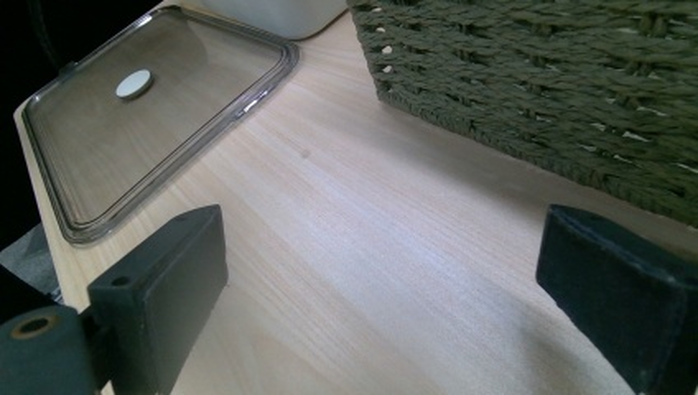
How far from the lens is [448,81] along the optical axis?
15.2cm

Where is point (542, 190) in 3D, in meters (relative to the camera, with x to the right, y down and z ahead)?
(0.077, -0.002, 0.142)

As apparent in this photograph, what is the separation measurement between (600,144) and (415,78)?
0.263 feet

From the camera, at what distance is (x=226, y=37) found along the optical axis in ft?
1.060

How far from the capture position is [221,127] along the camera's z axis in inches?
9.44

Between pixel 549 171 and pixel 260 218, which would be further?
pixel 260 218

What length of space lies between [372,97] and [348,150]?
4.0 cm

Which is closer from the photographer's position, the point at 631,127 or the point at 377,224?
the point at 631,127

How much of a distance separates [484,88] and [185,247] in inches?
4.77

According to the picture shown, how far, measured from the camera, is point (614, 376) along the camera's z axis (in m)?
0.103

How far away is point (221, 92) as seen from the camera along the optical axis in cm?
27.0

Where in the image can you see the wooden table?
(371,247)

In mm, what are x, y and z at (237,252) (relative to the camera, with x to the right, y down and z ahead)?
(-55, 28, 177)

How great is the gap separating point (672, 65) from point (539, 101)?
0.038 meters

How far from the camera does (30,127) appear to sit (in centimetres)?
35.1

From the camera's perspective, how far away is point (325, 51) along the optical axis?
256mm

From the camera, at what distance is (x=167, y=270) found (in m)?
0.068

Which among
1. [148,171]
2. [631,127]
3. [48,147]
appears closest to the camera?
[631,127]
